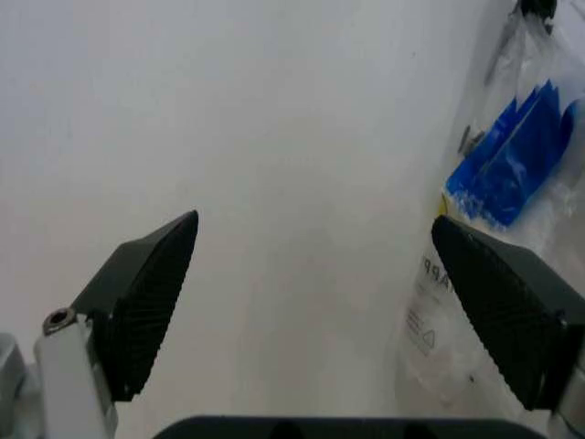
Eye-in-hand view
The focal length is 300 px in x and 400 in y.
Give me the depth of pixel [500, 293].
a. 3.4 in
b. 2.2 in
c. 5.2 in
a.
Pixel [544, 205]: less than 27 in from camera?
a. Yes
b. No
a.
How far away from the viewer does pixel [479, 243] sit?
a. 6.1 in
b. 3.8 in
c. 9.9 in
b.
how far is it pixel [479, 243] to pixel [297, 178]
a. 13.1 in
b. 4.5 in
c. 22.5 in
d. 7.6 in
a.
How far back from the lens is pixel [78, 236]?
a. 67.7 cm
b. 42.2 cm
b.
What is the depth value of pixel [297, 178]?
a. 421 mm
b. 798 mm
a.
